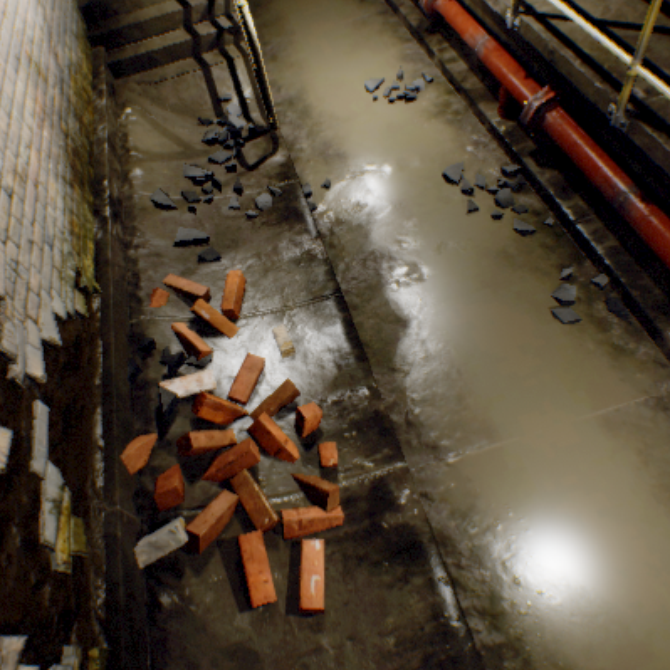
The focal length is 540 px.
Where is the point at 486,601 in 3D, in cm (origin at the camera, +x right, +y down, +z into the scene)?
(72, 128, 271)

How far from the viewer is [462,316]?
3.61m

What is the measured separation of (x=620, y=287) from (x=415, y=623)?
235 centimetres

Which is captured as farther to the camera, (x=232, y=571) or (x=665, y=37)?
(x=665, y=37)

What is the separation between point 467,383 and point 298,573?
1.47 metres

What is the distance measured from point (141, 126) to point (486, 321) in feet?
11.0

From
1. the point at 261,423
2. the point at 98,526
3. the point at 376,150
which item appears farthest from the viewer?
the point at 376,150

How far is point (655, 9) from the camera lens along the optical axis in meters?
2.57

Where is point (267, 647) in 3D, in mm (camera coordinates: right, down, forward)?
(-308, 1391, 2454)

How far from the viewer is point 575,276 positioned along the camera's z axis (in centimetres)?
367

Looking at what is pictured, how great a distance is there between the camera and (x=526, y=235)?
3912 mm

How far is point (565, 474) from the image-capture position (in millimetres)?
2992

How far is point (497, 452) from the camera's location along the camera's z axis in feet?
10.2

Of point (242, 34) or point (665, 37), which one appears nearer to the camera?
point (665, 37)

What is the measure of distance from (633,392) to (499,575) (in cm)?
131

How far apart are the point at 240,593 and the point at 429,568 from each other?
91cm

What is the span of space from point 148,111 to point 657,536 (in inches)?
192

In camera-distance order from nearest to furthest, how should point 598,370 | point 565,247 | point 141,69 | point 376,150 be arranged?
point 598,370 → point 565,247 → point 376,150 → point 141,69

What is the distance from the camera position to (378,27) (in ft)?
18.8

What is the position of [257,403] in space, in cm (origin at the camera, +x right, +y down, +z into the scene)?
(-47, 40, 320)

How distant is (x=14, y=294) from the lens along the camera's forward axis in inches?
87.0

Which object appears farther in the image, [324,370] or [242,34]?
[242,34]

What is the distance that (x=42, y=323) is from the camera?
2.37m
